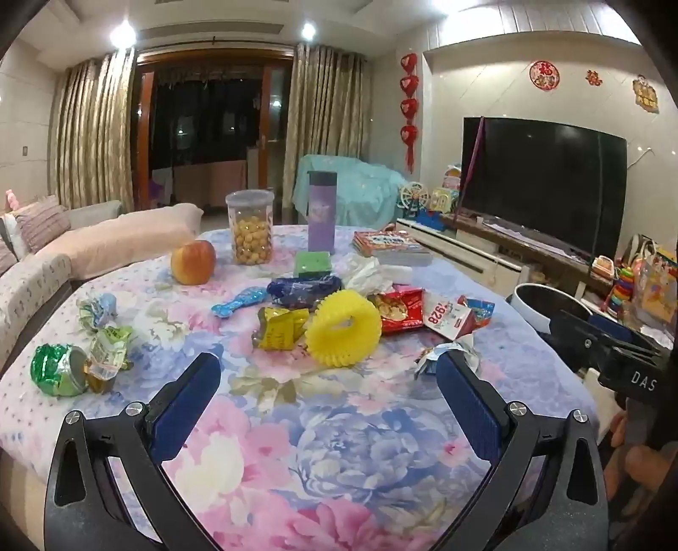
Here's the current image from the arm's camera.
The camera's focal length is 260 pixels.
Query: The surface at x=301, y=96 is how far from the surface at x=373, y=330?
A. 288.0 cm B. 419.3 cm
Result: A
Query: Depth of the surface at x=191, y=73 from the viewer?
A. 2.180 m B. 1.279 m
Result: A
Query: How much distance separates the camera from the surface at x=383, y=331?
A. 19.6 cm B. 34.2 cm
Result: B
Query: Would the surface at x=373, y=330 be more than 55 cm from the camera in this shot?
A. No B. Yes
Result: A
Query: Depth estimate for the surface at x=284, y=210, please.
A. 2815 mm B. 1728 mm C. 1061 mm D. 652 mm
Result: A
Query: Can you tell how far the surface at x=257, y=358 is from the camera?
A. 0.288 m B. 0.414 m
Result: A
